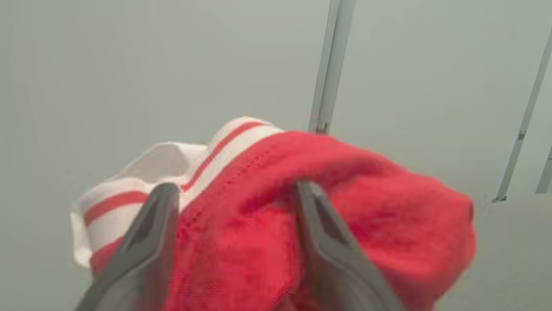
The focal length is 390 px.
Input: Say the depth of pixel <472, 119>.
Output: 131.4 centimetres
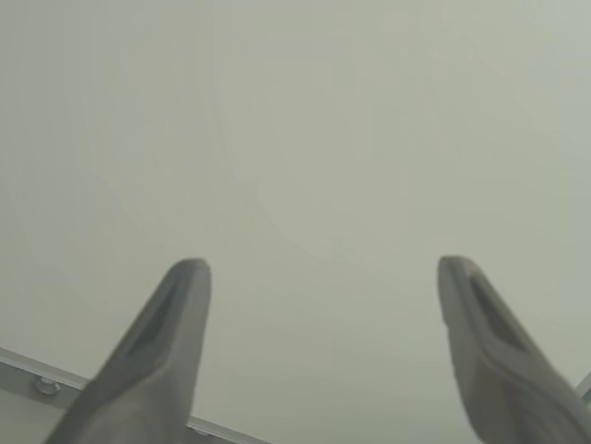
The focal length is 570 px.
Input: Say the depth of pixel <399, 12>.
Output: 63.3 centimetres
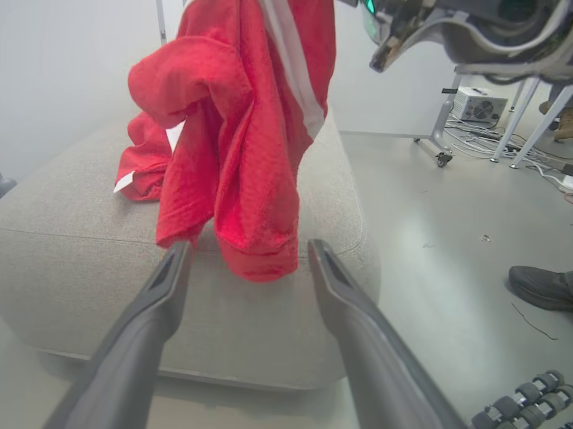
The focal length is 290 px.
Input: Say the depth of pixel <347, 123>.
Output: 154.2 centimetres
